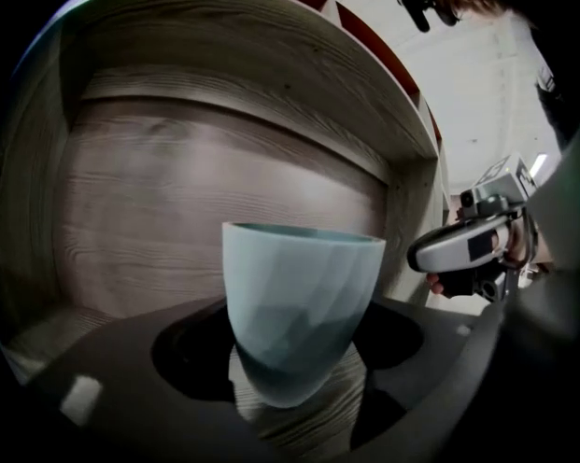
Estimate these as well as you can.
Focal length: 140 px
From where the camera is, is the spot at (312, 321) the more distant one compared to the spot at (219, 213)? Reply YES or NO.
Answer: NO.
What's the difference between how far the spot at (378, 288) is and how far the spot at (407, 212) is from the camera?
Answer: 4.5 cm.
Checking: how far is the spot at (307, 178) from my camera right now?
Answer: 19.5 cm.
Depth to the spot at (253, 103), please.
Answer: 13.6 cm.
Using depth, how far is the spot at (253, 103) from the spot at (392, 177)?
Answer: 33.4 cm.
